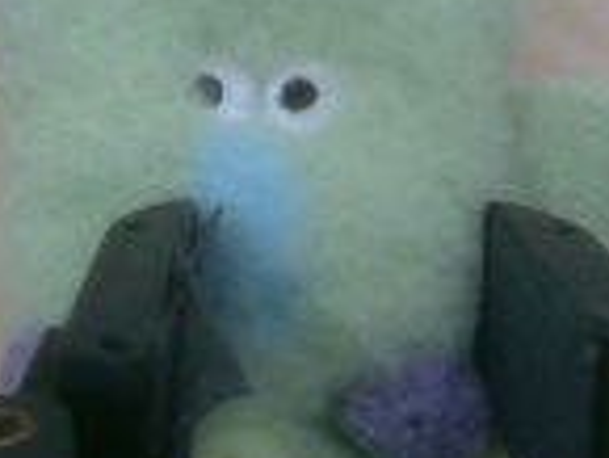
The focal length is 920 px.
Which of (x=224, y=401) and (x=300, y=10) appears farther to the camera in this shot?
(x=300, y=10)

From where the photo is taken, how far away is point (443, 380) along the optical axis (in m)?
0.09

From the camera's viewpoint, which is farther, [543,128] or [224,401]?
[543,128]

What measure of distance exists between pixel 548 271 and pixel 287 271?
0.078ft

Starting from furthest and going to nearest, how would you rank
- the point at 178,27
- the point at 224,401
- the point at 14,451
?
the point at 178,27 > the point at 224,401 > the point at 14,451

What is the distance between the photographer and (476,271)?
0.09 metres

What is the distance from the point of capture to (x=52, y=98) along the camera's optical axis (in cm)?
9.7

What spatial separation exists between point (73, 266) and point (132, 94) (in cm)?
2.2

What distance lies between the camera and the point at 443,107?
0.10 m

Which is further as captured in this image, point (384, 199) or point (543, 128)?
point (543, 128)

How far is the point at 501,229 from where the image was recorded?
0.288 ft

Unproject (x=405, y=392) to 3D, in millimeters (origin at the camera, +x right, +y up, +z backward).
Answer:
(10, -16, -91)

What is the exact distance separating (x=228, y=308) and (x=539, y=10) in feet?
0.25

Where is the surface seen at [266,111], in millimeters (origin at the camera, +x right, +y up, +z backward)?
(-4, 13, -101)

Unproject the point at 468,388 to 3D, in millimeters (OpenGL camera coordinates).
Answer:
(15, -15, -86)

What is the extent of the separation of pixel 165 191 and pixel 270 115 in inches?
0.70

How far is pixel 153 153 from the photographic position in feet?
0.30

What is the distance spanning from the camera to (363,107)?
0.11 metres

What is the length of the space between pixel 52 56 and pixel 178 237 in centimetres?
3.5

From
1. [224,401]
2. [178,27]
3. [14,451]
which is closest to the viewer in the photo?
[14,451]

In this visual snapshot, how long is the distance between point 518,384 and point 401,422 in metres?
0.01

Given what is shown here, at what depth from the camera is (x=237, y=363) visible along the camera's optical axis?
0.281 ft

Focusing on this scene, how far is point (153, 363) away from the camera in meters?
0.07
